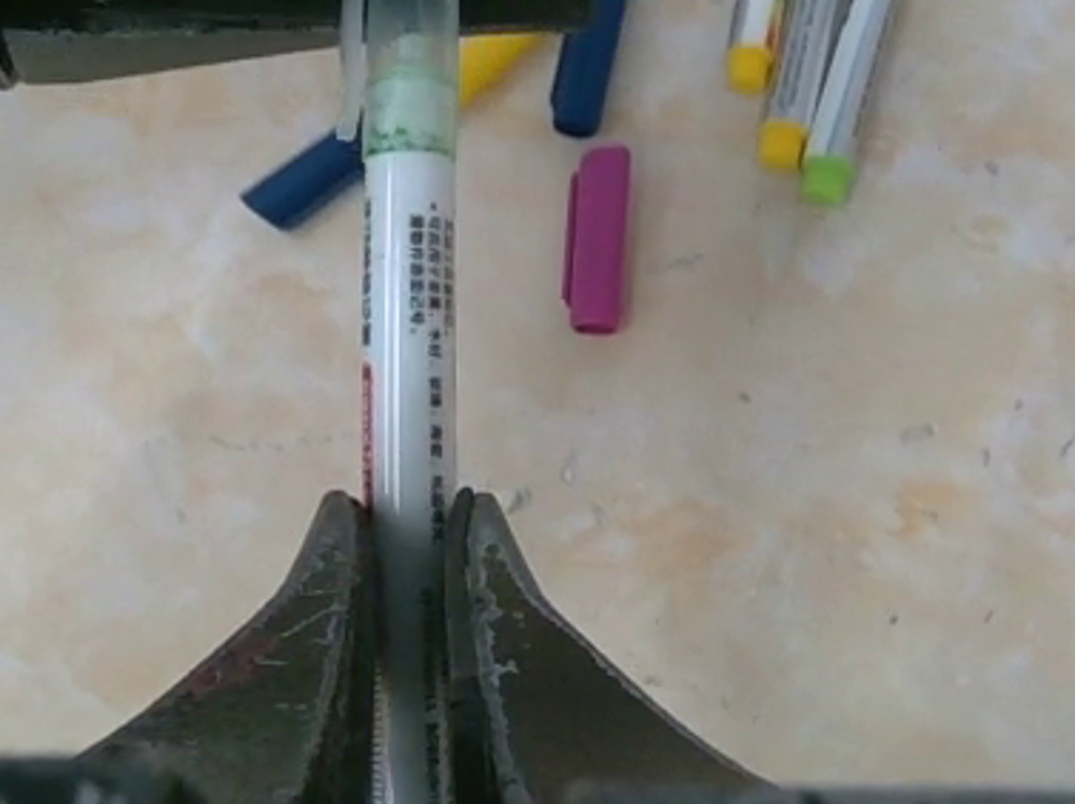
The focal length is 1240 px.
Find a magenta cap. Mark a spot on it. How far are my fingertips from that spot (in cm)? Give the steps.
Where the fingertips would meet: pixel (427, 523), depth ≈ 14.9 cm
Magenta cap: pixel (605, 172), depth ≈ 27.3 cm
Ahead = object depth − fingertip depth = 27.3 − 14.9 = 12.4 cm
Right of the fingertips ≈ 3.6 cm
Down from the fingertips ≈ -6.0 cm
Straight-line distance = √(ahead² + right² + down²) = √(12.4² + 3.6² + (-6.0)²) = 14.2 cm
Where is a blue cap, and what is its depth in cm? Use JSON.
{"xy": [580, 86], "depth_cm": 28.2}
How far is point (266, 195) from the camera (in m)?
0.304
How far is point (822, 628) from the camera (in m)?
0.239
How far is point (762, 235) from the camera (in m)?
0.266
